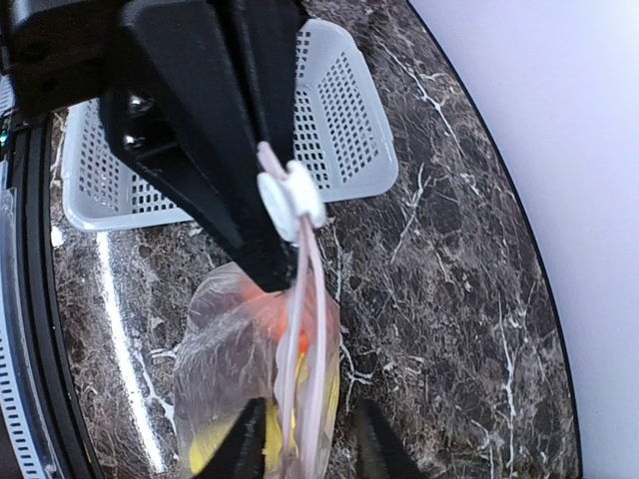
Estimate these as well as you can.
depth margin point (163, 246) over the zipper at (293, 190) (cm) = 30.7
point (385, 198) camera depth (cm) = 46.0
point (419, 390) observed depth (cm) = 39.5
